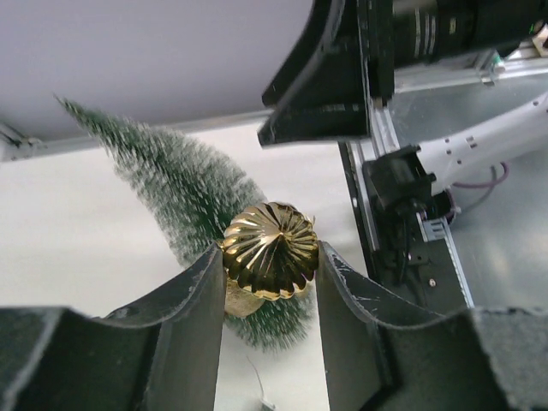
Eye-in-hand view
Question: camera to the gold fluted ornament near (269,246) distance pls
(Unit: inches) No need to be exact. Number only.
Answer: 5

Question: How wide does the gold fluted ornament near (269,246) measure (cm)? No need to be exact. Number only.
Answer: 4

